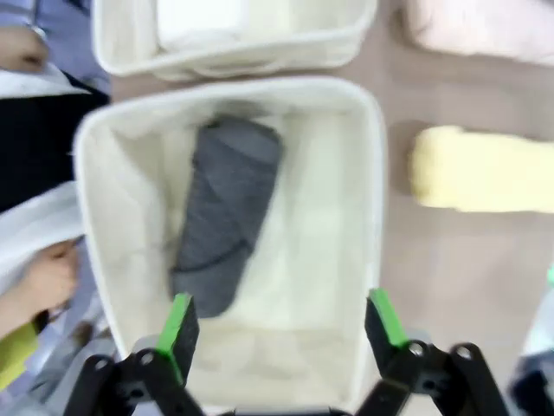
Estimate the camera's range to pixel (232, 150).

261 mm.

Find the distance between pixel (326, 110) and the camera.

290 mm.

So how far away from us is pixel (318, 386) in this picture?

287 mm.

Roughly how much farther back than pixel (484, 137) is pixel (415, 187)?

65 mm.

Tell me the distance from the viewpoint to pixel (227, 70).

268 mm.

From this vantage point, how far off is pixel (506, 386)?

386 mm.

